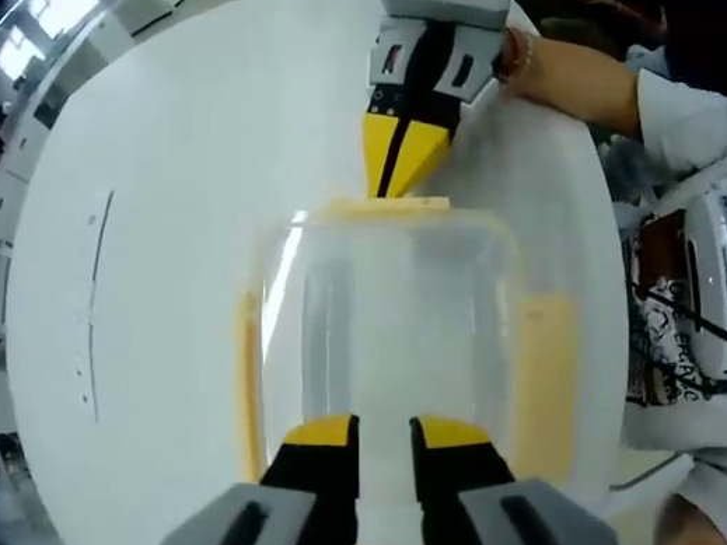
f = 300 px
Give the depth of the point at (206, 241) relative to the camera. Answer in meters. It's roughly 0.236 meters from the lens.
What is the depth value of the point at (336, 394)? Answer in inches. 7.9 inches or so.
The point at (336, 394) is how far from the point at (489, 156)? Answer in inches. I'd say 9.0 inches.
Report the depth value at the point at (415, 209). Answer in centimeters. Around 14.3 centimeters.
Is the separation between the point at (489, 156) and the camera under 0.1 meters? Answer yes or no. No
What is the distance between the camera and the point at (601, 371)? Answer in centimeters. It's 17.6 centimeters away.
